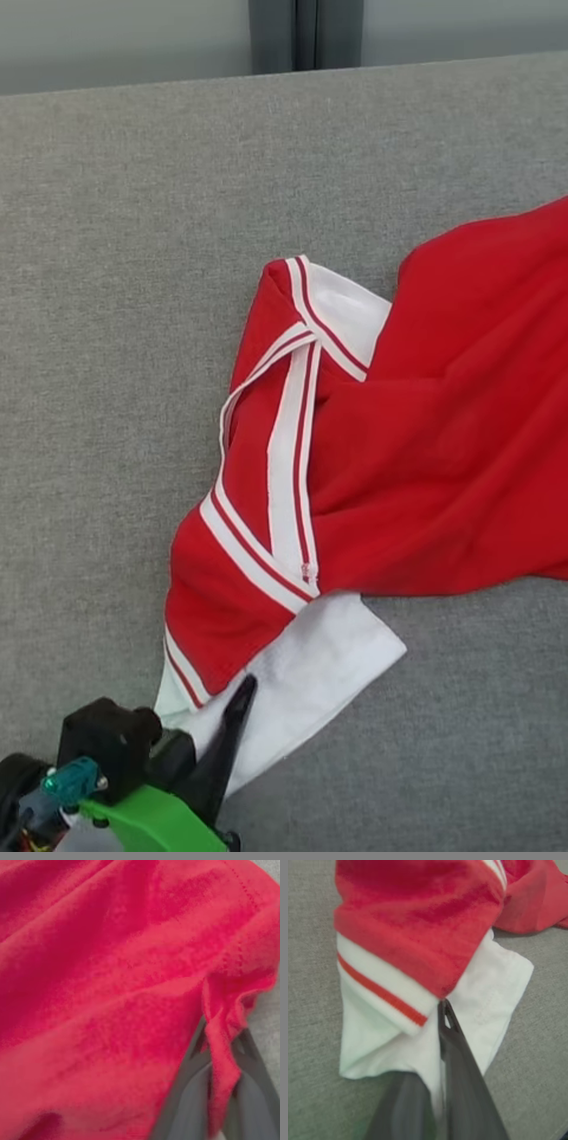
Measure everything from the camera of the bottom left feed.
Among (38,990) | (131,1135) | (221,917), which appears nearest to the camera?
(131,1135)

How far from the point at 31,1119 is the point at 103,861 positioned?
13.6 centimetres

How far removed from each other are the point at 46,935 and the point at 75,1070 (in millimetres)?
69

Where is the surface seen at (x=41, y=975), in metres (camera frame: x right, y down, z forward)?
(-0.045, -0.012, 0.142)

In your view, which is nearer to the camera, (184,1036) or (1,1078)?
(184,1036)

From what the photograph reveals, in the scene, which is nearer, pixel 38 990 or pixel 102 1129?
pixel 102 1129

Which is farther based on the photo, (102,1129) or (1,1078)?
(1,1078)

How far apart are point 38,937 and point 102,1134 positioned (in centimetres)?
9.4

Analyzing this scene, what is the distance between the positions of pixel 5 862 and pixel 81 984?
0.111m

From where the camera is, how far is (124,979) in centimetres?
12.7

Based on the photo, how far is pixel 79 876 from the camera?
0.547ft

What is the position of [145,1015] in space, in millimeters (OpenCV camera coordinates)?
(2, 6, 104)

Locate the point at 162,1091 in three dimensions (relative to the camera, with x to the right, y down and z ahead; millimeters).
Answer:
(8, 31, 90)

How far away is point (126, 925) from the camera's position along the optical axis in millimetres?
142

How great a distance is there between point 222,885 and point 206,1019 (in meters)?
0.077

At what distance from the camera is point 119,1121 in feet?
0.309

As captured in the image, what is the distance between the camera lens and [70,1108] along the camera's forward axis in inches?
3.89

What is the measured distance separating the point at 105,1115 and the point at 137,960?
0.221ft

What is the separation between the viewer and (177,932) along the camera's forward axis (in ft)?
0.419

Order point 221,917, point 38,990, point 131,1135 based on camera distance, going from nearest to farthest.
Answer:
point 131,1135
point 221,917
point 38,990

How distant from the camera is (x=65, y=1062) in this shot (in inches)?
4.33

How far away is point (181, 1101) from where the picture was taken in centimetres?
6.8

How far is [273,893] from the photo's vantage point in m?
0.112
